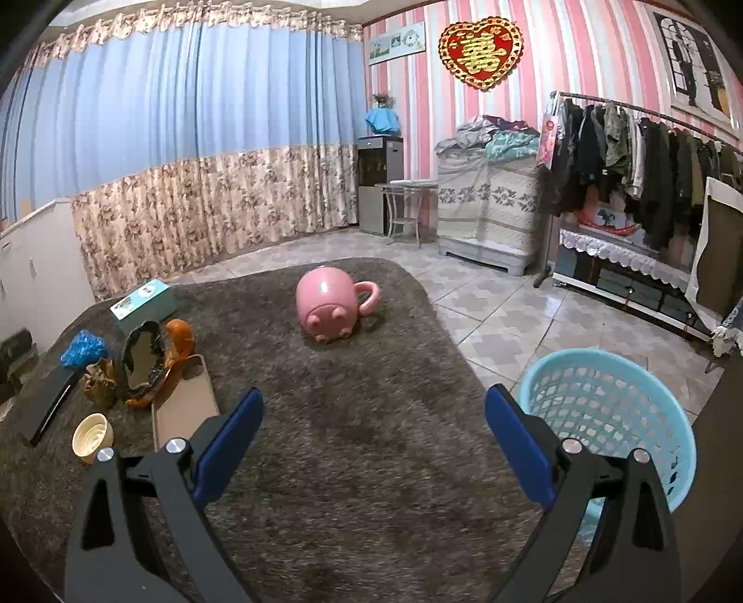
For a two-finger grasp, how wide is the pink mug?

0.084 m

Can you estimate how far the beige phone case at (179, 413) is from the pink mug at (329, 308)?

0.199 m

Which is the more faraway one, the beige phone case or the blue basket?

the blue basket

